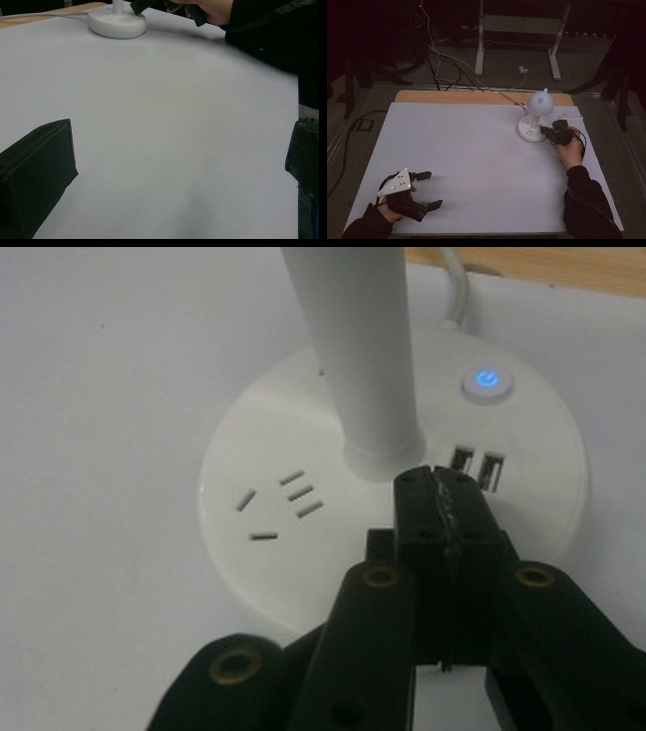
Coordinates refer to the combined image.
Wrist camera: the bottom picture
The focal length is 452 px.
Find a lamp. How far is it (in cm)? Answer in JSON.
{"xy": [394, 442], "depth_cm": 11.5}
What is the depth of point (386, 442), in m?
0.117
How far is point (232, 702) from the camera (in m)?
0.052
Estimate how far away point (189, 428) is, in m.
0.189
